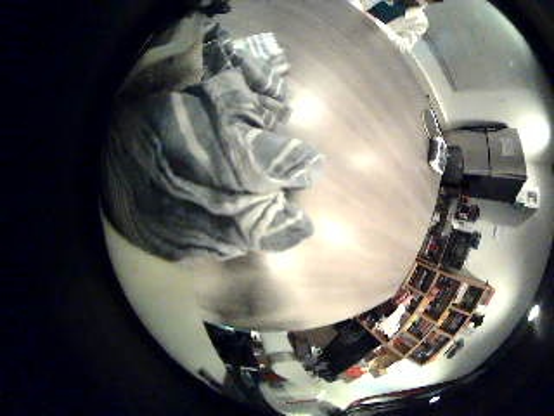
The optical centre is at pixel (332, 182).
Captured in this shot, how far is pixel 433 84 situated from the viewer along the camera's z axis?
44.63 inches

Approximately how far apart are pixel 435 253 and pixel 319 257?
2.242 metres

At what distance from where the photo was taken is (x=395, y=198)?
377mm

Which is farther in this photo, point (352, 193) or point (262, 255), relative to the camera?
point (352, 193)

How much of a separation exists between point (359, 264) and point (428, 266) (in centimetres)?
190.7

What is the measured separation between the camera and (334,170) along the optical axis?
0.257 meters

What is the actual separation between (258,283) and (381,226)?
0.336 metres

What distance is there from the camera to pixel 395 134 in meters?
0.358

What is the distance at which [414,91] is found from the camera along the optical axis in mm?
443

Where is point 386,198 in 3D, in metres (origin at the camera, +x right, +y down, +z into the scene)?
(0.156, 0.043, 0.352)

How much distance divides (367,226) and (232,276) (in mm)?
320

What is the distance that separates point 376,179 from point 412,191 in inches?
8.81

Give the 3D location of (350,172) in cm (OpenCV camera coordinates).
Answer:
(3.9, -2.3, 27.8)

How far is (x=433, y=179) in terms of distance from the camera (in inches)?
22.28

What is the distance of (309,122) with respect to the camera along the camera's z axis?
8.73 inches

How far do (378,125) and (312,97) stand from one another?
0.611 feet

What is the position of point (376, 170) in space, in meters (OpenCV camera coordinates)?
(0.113, -0.032, 0.320)

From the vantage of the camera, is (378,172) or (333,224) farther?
(378,172)

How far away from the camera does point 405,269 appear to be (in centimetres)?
51.0

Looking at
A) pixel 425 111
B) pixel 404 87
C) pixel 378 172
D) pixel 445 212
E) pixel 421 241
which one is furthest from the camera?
pixel 445 212

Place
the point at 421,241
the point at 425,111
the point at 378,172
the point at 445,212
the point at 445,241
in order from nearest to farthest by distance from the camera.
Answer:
1. the point at 378,172
2. the point at 425,111
3. the point at 421,241
4. the point at 445,241
5. the point at 445,212

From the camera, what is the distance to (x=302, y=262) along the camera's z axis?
23.4 cm

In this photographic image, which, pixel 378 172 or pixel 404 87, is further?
pixel 404 87
